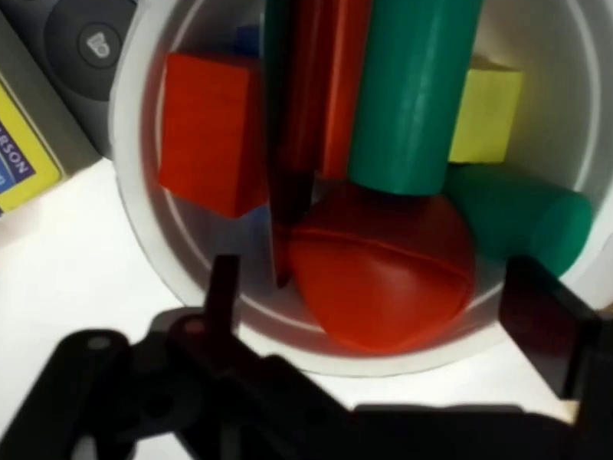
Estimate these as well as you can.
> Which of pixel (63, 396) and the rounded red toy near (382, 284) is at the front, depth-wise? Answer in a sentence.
Of pixel (63, 396) and the rounded red toy near (382, 284), the one in front from the camera's view is pixel (63, 396).
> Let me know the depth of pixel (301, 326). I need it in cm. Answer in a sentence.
Pixel (301, 326) has a depth from the camera of 19.4 centimeters.
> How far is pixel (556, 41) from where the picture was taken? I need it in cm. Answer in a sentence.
The depth of pixel (556, 41) is 17.6 centimeters.
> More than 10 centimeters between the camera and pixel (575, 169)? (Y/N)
Y
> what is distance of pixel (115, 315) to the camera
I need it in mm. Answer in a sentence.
In this image, the depth of pixel (115, 315) is roughly 240 millimeters.
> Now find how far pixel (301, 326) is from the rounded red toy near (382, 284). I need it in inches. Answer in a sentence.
The estimated distance from pixel (301, 326) to the rounded red toy near (382, 284) is 1.6 inches.
